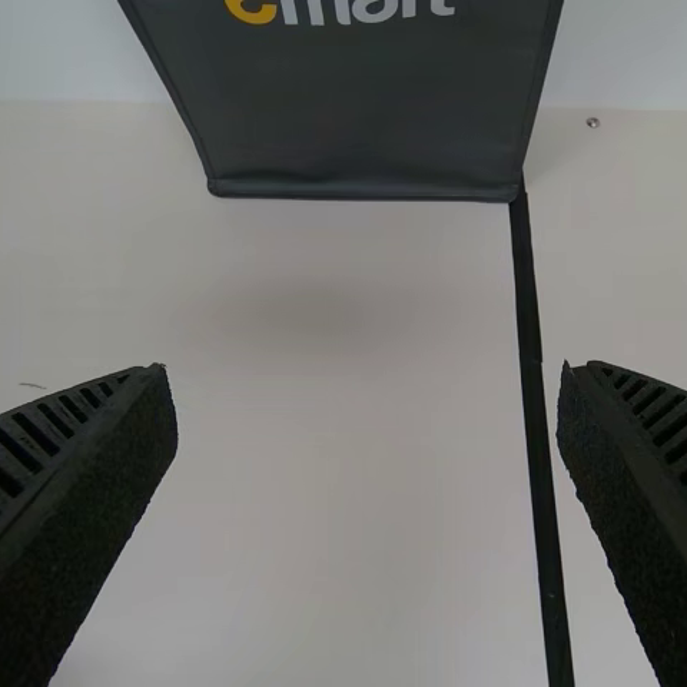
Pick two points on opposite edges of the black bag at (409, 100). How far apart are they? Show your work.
Physical size ≈ 28.5 cm
Edge pixels: (175, 100), (537, 100)
Apparent size = 537 − 175 = 362 px
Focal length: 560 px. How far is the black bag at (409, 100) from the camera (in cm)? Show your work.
Depth = focal length × physical size ÷ apparent size = 560 × 28.5 ÷ 362 = 44.1 cm
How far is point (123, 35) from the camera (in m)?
0.520
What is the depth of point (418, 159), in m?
0.498
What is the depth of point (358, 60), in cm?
40.0
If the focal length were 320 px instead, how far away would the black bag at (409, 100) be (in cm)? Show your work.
Depth = focal length × physical size ÷ apparent size = 320 × 28.5 ÷ 362 = 25.2 cm
